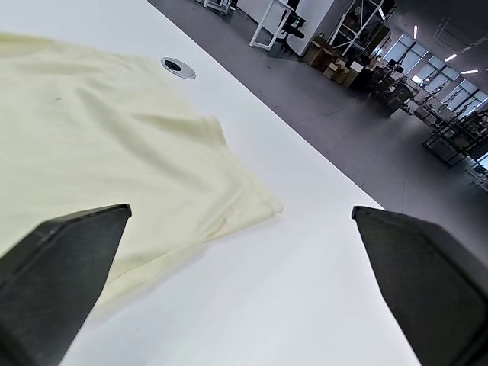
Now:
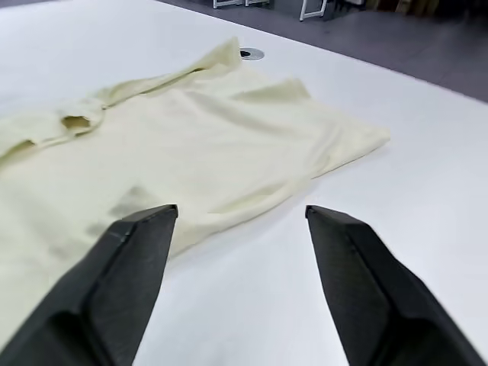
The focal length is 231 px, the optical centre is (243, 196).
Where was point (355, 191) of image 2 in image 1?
[237, 268]
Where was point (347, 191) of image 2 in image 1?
[229, 266]
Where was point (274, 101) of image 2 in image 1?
[187, 136]
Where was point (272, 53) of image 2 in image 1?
[203, 79]
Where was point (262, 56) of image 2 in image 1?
[193, 76]
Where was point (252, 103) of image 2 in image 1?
[162, 131]
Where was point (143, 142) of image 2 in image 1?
out of view
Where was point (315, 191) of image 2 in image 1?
[197, 263]
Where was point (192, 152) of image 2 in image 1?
[52, 182]
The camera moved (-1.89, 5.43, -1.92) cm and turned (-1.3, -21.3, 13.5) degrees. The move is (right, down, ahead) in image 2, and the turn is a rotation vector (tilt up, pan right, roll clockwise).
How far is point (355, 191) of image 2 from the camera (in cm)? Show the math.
In image 1: (237, 268)
Lens distortion: small
Without the rotation = (237, 268) rotated by (1.3, 21.3, -13.5) degrees = (343, 256)
Parallax in y = 256 - 191 = 65 px
Pixels from centre = 256 - 196 = 60 px
Depth = (focal length * move down - pixels from centre * move ahead) / parallax = (231 * 5.43 - 60 * (-1.92)) / 65 = (1254.33 - (-115.2)) / 65 = 1369.53 / 65 = 21.1 cm
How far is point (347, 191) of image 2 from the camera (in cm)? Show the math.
In image 1: (229, 266)
Lens distortion: small
Without the rotation = (229, 266) rotated by (1.3, 21.3, -13.5) degrees = (334, 255)
Parallax in y = 255 - 191 = 64 px
Pixels from centre = 255 - 196 = 59 px
Depth = (focal length * move down - pixels from centre * move ahead) / parallax = (231 * 5.43 - 59 * (-1.92)) / 64 = (1254.33 - (-113.28)) / 64 = 1367.61 / 64 = 21.4 cm
